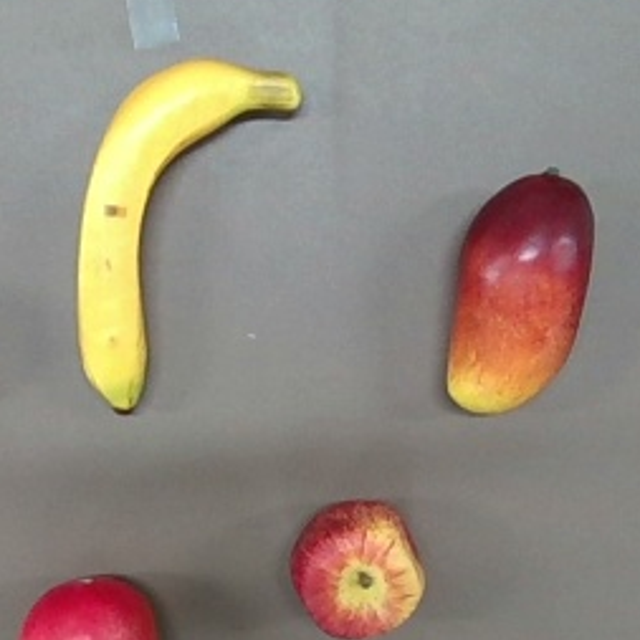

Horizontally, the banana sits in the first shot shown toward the left.
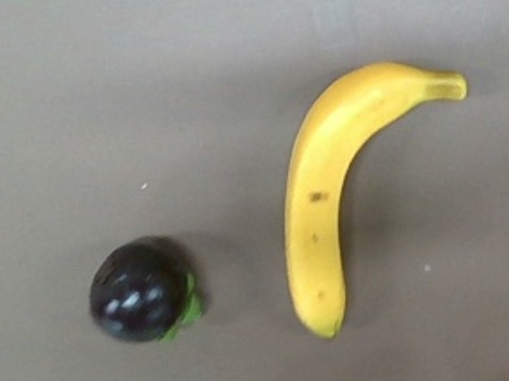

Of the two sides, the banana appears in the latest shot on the right.
